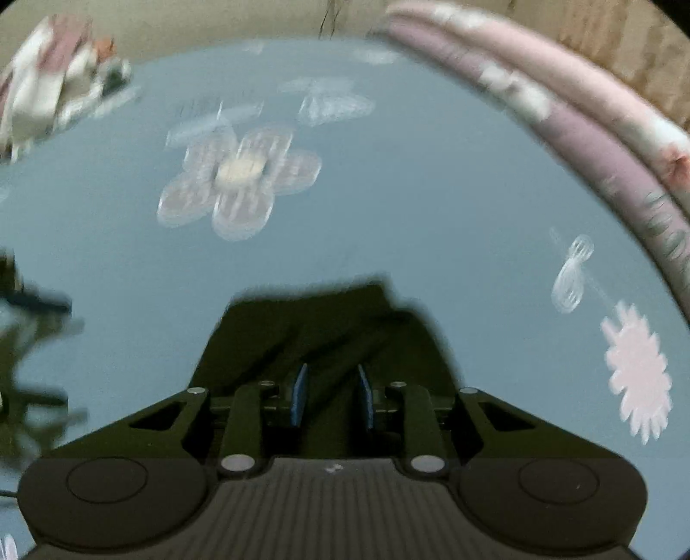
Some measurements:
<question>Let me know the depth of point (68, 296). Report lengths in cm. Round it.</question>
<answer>20 cm.</answer>
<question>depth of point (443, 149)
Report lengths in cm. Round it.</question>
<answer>36 cm.</answer>
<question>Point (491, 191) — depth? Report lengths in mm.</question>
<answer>320 mm.</answer>
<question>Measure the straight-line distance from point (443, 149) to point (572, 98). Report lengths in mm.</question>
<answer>368 mm.</answer>
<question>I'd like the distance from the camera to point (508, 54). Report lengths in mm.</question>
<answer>477 mm.</answer>
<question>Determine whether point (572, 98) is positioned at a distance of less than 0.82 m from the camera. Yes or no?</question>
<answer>Yes.</answer>
